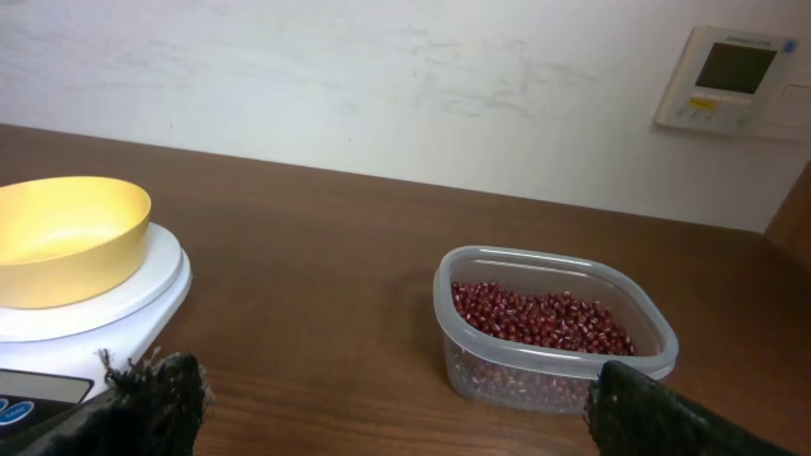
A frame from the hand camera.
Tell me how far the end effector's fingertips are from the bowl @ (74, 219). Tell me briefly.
Estimated at 14 in.
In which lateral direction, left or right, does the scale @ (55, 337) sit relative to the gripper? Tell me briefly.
Left, I think.
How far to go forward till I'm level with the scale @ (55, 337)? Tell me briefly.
Around 5 in forward.
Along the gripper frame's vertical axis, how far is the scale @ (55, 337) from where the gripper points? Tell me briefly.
Shift 4 in down.
